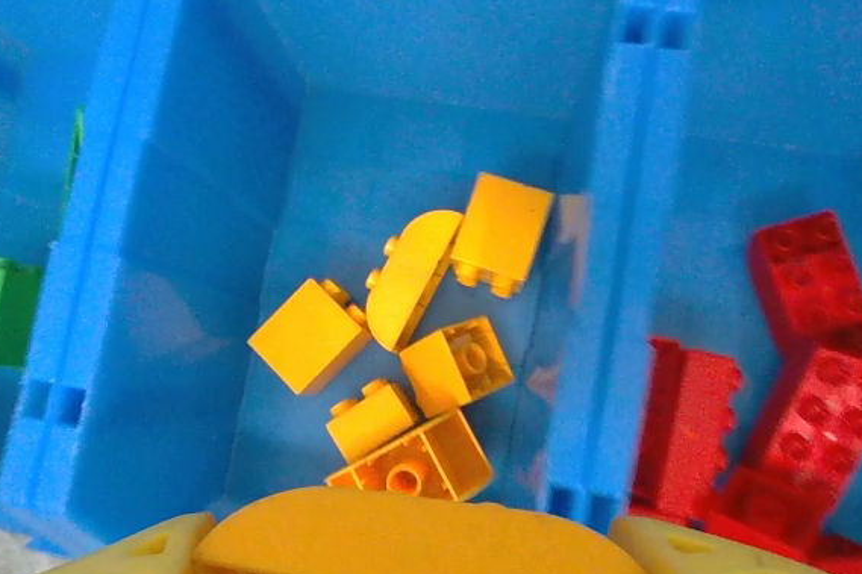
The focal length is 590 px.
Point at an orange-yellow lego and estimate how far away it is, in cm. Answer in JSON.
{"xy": [455, 365], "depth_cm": 24.0}
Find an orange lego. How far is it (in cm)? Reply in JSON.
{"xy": [496, 244], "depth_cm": 24.3}
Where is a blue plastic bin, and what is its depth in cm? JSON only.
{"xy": [14, 31], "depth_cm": 28.2}
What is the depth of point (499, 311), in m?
0.269
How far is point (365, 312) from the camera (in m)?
0.253
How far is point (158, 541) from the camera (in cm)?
7.8
